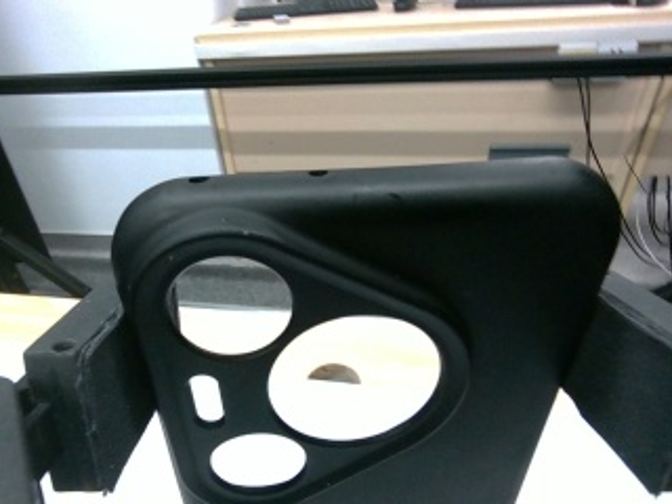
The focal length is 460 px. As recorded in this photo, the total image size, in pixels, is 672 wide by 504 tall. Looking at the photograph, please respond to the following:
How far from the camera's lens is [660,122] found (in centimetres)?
119.4

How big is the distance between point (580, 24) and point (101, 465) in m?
1.30

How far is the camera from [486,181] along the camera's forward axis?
0.220ft

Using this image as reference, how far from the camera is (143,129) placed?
1409 millimetres

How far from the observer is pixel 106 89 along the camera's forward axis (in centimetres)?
102.3

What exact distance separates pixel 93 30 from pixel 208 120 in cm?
38.8

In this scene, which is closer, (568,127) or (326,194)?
(326,194)

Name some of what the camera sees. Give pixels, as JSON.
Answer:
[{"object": "black phone case", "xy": [400, 316]}]

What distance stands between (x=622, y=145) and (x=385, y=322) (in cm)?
112.0

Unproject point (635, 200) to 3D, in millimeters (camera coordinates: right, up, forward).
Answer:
(904, 156, 1409)

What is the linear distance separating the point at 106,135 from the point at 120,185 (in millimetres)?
180

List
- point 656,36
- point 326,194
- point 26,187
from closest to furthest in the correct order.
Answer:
point 326,194 < point 656,36 < point 26,187

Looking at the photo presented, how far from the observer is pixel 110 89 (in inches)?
40.19

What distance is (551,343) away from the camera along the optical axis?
77 millimetres

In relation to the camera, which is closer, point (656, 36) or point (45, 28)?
point (656, 36)

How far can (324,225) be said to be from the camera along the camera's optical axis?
67 millimetres

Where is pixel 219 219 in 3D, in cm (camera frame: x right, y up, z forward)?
(-1.7, 0.5, 6.5)

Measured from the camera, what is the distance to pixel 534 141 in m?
1.27
